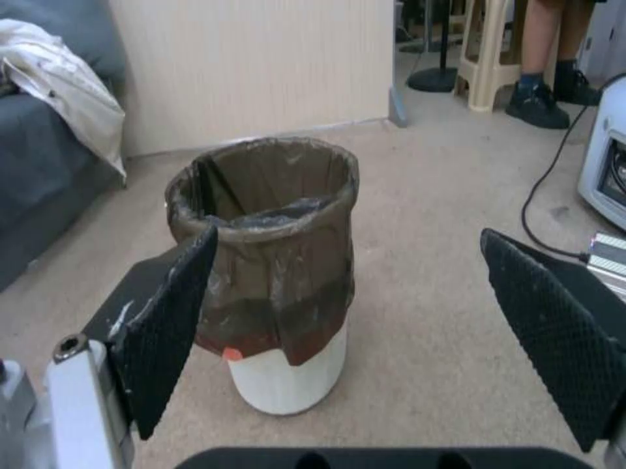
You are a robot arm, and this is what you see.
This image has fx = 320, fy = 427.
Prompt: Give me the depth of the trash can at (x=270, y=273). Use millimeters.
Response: The depth is 326mm.

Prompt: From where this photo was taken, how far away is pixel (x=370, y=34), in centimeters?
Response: Approximately 134.1cm.

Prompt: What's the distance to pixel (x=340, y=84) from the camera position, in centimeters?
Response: Somewhere near 139.4cm.

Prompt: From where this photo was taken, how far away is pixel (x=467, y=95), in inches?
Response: Roughly 64.0in from the viewpoint.

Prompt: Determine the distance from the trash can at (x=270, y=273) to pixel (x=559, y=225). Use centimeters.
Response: The distance is about 75.1cm.

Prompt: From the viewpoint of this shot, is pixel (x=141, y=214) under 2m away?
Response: Yep

